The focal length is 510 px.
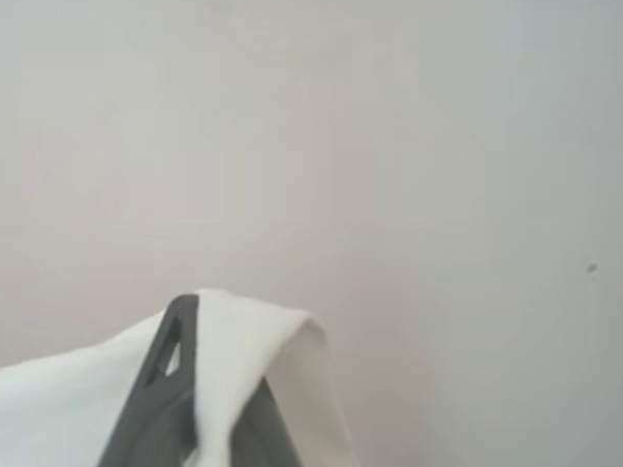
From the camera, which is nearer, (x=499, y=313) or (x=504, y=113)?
(x=504, y=113)

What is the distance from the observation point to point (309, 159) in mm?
357

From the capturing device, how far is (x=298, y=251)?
377mm

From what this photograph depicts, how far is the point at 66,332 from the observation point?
1.349 feet

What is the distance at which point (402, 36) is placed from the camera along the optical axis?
344 mm

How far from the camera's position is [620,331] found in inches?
15.74

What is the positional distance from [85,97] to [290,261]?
191 millimetres

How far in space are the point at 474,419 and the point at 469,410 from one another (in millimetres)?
10

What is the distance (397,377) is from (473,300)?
0.294 feet

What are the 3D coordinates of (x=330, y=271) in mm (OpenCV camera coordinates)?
(13, 28, 384)

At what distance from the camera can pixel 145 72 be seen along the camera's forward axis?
34.2 cm

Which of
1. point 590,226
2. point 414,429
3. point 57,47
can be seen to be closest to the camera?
point 57,47

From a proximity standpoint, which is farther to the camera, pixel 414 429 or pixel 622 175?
pixel 414 429

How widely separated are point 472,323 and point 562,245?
8.1cm

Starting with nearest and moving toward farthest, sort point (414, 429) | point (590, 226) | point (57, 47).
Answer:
point (57, 47) < point (590, 226) < point (414, 429)

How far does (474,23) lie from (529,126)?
7.4 cm

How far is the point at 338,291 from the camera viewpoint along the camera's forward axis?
0.390m

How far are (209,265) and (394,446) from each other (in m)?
0.225

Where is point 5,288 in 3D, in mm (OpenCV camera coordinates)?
(-260, 47, 394)

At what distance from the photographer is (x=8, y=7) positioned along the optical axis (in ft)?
1.079

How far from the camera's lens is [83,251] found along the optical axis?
379mm

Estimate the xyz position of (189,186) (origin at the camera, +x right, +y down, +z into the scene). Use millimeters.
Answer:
(-88, -34, 361)

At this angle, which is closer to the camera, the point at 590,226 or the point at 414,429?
the point at 590,226
